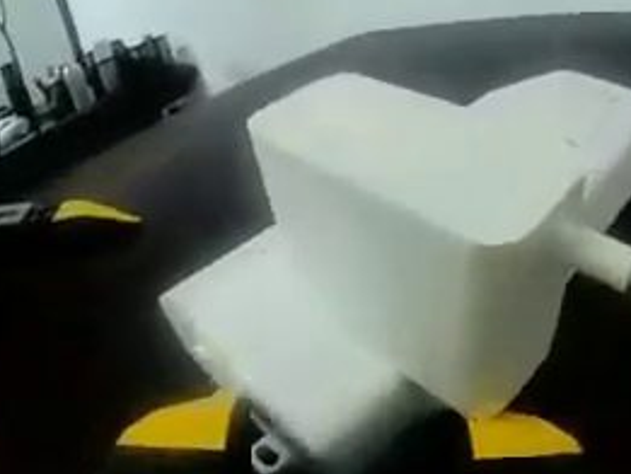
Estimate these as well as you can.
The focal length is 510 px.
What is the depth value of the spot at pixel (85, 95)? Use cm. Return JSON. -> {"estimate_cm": 121.0}
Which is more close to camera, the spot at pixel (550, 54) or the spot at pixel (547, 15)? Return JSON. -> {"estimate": "spot at pixel (550, 54)"}
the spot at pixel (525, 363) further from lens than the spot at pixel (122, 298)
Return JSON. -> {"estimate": false}
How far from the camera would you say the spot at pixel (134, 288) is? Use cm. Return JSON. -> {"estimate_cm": 24.0}
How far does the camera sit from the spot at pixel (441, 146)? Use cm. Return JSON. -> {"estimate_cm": 9.6}
